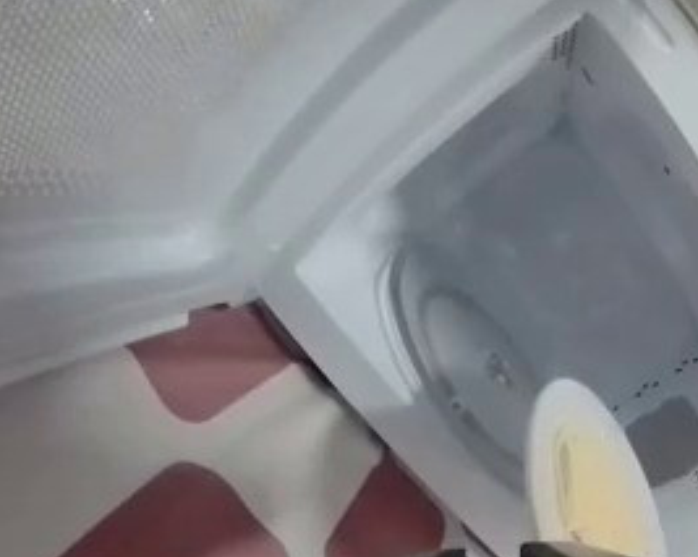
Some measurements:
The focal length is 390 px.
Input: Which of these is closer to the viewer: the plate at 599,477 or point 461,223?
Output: the plate at 599,477
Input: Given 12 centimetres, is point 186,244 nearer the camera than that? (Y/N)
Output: N
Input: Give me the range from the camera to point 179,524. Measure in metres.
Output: 0.134 metres
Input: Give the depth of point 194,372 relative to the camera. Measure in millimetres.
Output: 185 millimetres
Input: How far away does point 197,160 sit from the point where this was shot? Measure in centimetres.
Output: 12.9 centimetres
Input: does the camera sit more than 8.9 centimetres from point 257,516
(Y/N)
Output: Y
